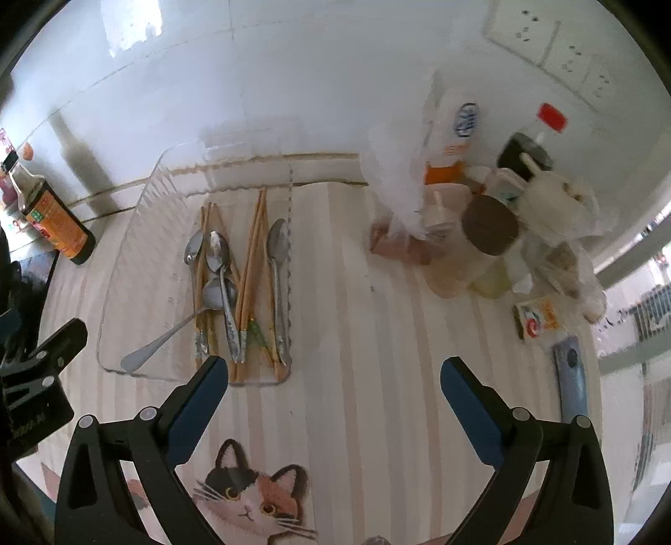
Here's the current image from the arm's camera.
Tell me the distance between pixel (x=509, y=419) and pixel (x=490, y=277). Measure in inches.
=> It's about 10.2 inches.
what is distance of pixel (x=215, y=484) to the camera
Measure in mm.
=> 188 millimetres or so.
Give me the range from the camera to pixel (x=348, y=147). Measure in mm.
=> Pixel (x=348, y=147) sits about 295 millimetres away.
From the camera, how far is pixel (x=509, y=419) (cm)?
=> 6.1 centimetres or so.
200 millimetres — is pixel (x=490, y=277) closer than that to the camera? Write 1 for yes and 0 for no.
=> 0
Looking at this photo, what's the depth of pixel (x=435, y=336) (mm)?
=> Estimated at 268 millimetres.
